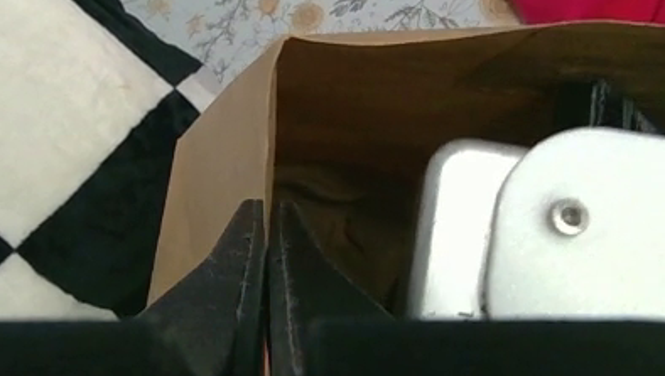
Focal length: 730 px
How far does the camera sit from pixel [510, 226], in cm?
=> About 11 centimetres
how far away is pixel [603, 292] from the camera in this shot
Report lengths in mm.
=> About 107 millimetres
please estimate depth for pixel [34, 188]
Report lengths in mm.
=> About 426 millimetres
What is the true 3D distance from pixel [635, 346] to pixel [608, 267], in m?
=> About 0.08 metres
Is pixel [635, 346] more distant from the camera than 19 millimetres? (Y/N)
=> Y
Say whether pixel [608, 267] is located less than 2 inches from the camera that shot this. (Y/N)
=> N
